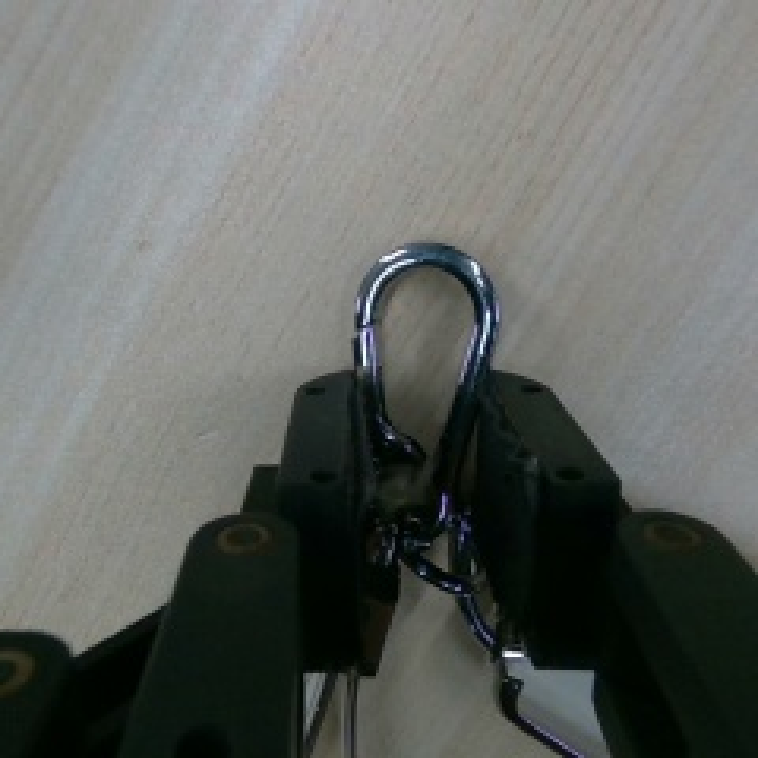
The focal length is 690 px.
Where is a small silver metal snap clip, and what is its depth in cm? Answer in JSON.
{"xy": [424, 358], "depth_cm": 11.1}
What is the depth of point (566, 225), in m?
0.11
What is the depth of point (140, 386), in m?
0.11
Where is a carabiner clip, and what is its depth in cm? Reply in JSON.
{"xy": [424, 298], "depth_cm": 10.9}
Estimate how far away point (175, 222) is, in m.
0.11
